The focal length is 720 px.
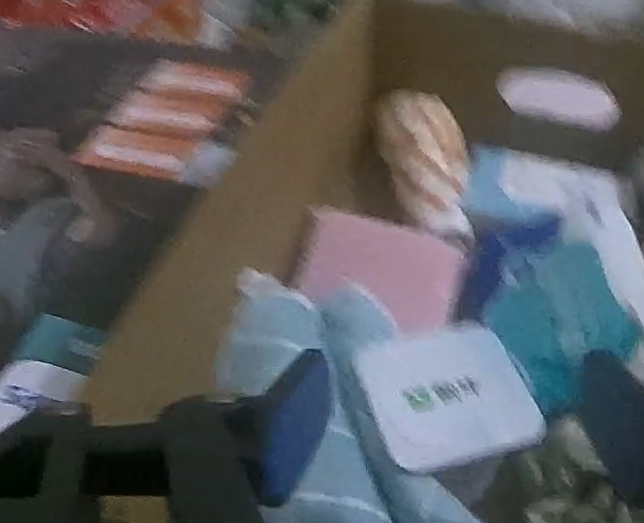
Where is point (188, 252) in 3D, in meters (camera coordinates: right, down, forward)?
(-0.049, -0.003, 0.260)

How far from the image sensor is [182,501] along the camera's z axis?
0.079 m

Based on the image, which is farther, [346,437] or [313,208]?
[313,208]

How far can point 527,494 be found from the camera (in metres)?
0.286

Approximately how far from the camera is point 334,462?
263 millimetres

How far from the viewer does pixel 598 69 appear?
429 millimetres

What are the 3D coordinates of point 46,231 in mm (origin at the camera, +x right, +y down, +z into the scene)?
(-210, -18, 521)

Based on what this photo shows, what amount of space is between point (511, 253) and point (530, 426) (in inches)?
4.79

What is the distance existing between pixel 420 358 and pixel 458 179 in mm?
158

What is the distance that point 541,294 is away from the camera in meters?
0.330

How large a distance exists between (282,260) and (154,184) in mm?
237

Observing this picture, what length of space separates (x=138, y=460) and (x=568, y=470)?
222 mm

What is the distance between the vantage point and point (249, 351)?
0.292 m

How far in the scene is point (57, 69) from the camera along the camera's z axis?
2.335 ft

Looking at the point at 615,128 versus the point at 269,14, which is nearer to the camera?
the point at 615,128

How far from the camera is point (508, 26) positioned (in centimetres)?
43.3

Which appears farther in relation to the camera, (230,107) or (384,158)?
(230,107)

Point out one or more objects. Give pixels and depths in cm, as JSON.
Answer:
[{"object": "white square pouch", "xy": [448, 396], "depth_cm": 27.5}, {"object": "light-blue striped cloth", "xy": [349, 489], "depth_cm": 25.7}, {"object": "brown cardboard box", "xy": [293, 107], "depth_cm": 34.9}]
